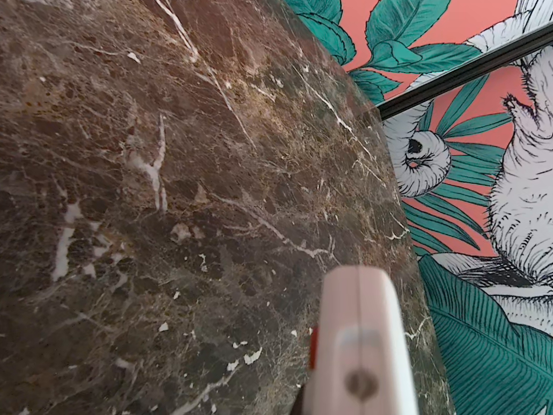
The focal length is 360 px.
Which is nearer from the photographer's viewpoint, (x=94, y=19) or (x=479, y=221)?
(x=94, y=19)

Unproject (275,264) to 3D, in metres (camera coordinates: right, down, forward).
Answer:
(0.002, 0.049, 0.342)

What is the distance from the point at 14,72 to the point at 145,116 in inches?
2.86

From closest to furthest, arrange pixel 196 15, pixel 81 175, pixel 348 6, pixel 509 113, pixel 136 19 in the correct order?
pixel 81 175
pixel 136 19
pixel 196 15
pixel 348 6
pixel 509 113

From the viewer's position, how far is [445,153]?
0.81m

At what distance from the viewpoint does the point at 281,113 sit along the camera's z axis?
1.439 feet

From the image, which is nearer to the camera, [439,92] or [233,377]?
[233,377]

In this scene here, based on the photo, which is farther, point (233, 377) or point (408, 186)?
point (408, 186)

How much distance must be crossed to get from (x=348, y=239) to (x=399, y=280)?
7.78 inches

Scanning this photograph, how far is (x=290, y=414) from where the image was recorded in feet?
0.28

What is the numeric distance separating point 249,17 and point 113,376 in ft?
1.24

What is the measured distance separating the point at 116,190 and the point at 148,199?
0.02m

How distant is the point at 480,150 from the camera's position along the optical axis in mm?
766

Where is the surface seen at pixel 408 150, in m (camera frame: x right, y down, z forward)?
(0.342, -0.139, 0.874)

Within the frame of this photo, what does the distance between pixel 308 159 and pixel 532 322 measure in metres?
0.58

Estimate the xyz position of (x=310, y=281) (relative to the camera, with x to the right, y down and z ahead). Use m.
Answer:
(0.038, 0.071, 0.380)

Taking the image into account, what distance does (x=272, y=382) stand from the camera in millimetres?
295

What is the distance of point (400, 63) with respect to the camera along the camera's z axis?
30.55 inches

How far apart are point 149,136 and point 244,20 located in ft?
0.76

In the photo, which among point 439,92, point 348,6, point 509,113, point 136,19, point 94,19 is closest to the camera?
point 94,19

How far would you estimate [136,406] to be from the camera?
0.21 metres

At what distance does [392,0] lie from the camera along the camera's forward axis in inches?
24.51

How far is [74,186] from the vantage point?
222 mm
